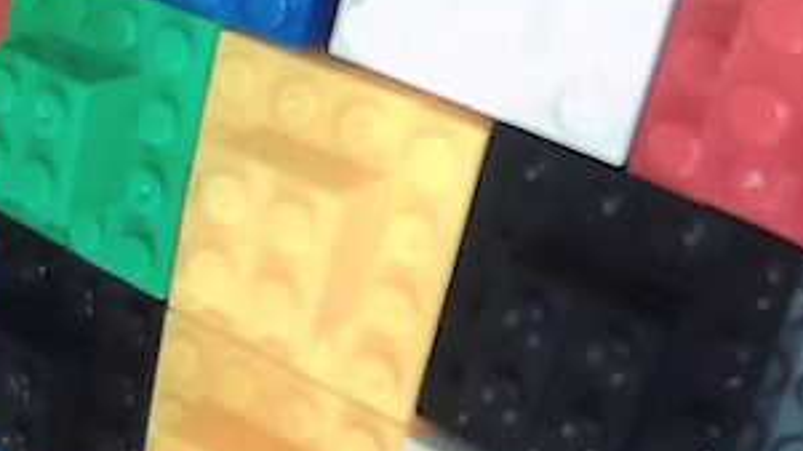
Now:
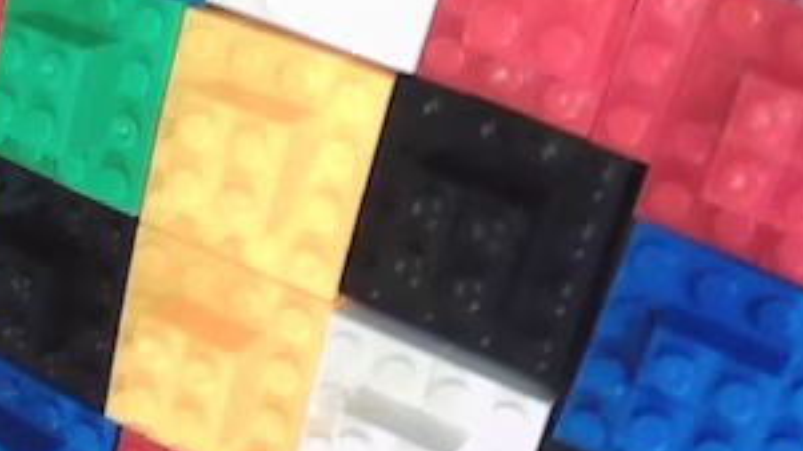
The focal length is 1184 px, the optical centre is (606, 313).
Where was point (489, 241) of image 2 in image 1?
[608, 368]
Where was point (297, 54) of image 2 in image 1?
[361, 96]
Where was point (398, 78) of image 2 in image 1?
[495, 130]
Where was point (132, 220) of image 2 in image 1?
[158, 303]
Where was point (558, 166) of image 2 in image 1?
[705, 259]
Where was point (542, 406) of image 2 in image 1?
out of view
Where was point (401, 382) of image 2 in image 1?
out of view
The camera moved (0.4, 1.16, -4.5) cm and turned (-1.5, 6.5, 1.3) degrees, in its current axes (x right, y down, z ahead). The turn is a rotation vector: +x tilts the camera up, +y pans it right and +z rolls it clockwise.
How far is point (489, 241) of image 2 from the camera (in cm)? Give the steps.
Match in image 1: (608, 368)
Lens distortion: small
With the camera's turn undone = (608, 368) rotated by (1.5, -6.5, -1.3) degrees = (474, 339)
Disparity in y = 339 - 241 = 98 px
Pixels from centre = 339 - 313 = 26 px
Depth = (focal length * move down - pixels from centre * move ahead) / disparity = (1184 * 1.16 - 26 * (-4.5)) / 98 = (1373.44 - (-117)) / 98 = 1490.44 / 98 = 15.2 cm
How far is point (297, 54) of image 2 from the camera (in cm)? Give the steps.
Match in image 1: (361, 96)
Lens distortion: too large to triangulate
Depth by eye: about 16.3 cm
